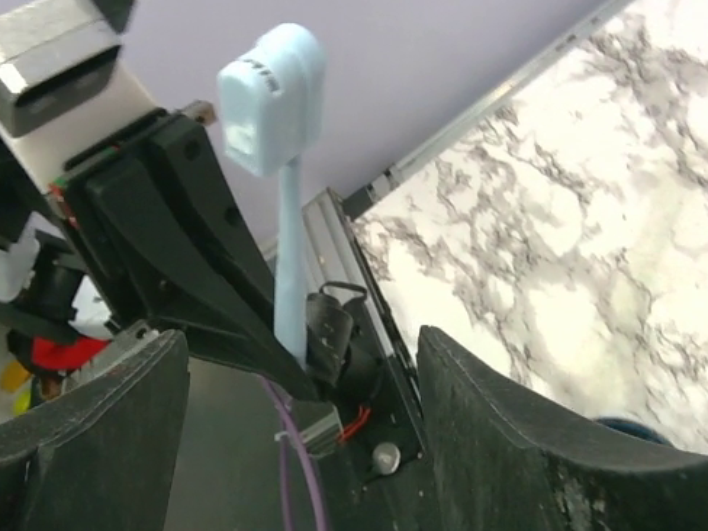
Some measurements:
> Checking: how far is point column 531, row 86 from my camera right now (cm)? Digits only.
65.8
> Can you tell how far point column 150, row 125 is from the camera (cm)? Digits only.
22.7
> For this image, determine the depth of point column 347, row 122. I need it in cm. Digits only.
71.3
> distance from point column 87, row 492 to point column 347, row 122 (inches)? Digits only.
26.2
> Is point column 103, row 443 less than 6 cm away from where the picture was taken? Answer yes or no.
No.
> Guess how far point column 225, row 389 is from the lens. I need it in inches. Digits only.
28.1
